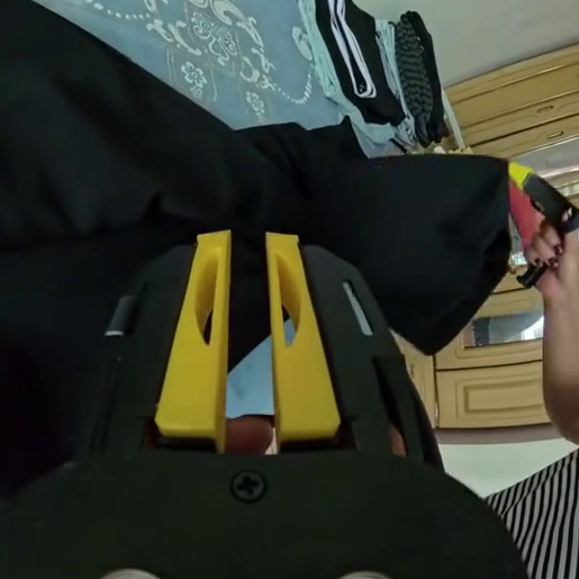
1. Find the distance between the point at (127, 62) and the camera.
27.6 cm
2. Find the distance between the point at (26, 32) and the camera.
16.5 cm
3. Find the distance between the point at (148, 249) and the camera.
26.2 cm
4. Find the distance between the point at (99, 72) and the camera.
23.8 cm
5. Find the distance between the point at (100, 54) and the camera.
23.8 cm
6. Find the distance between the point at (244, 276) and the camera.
39.5 cm
